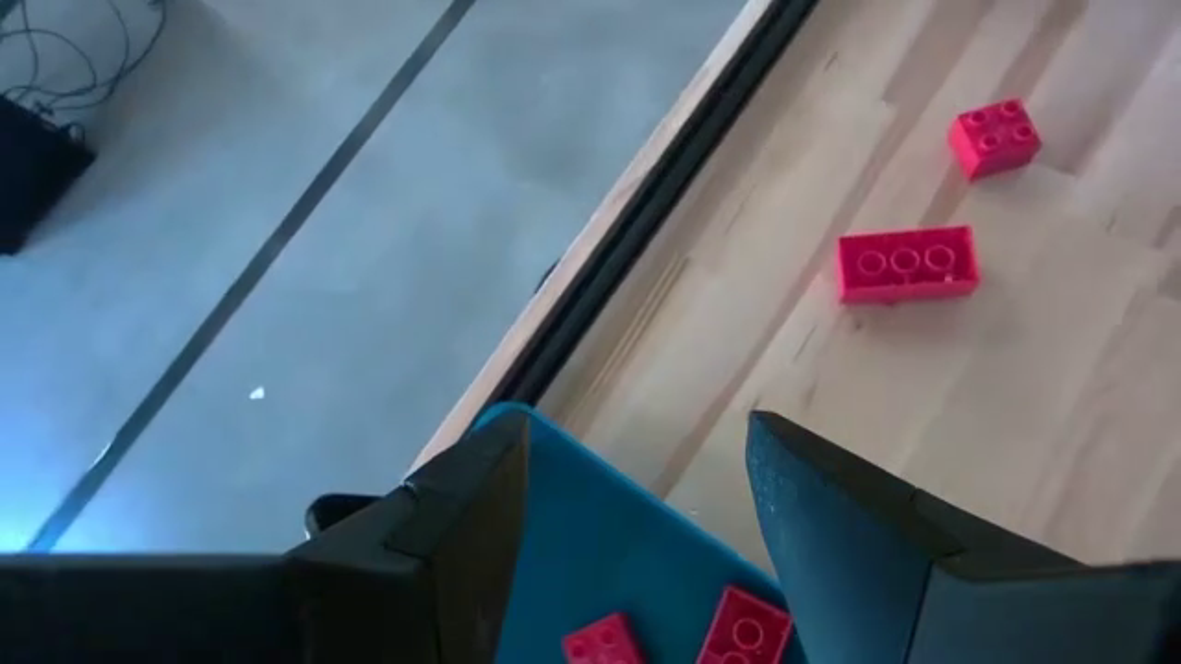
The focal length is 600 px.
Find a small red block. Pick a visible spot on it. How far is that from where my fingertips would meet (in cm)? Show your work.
Where the fingertips would meet: at (650, 442), depth: about 11.0 cm
Small red block: at (604, 633), depth: about 30.2 cm
Forward = object depth - fingertip depth = 30.2 - 11.0 = 19.2 cm
Right of the fingertips: about -0.5 cm
Down from the fingertips: about 13.1 cm
Straight-line distance = sqrt(forward^2 + right^2 + down^2) = sqrt(19.2^2 + (-0.5)^2 + 13.1^2) = 23.2 cm
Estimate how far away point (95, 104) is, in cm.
217.7
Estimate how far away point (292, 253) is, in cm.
166.8
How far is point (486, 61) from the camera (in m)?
1.685
